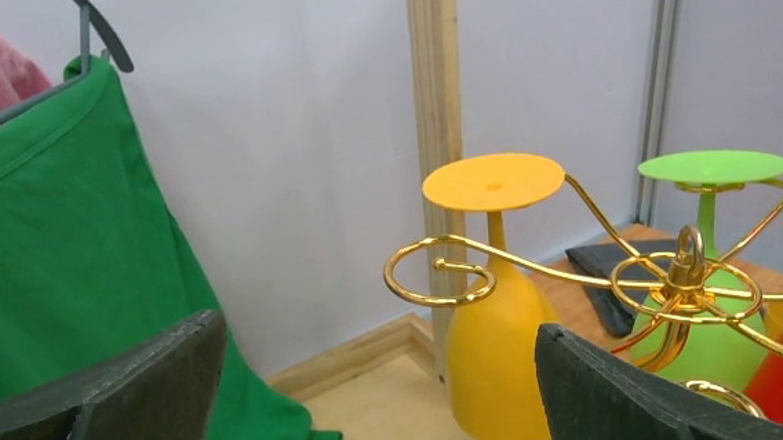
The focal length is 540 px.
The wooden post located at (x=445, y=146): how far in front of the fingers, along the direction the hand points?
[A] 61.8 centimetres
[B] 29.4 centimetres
[B] 29.4 centimetres
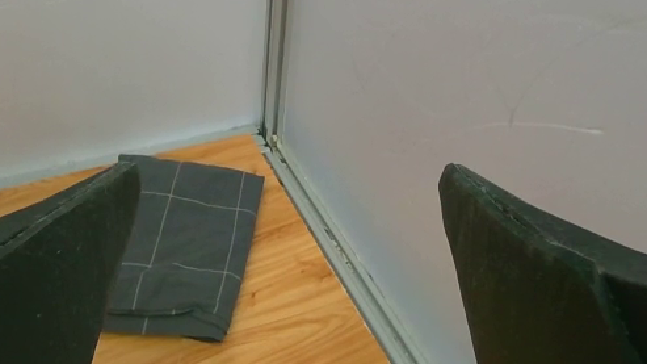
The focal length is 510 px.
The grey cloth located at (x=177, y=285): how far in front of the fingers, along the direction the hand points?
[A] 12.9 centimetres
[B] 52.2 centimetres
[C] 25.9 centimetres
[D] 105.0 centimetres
[A] 12.9 centimetres
